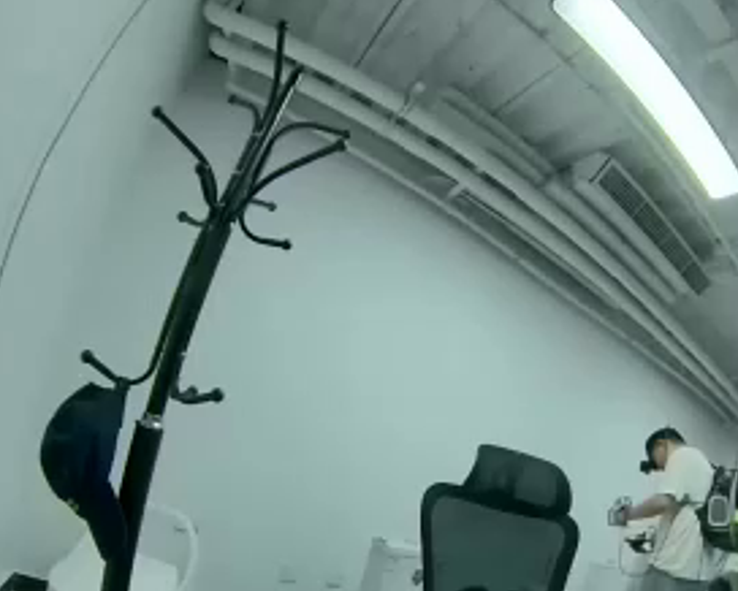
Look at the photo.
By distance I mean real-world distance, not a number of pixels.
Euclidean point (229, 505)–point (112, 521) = 132 cm
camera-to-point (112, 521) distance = 53 cm
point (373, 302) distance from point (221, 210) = 145 cm
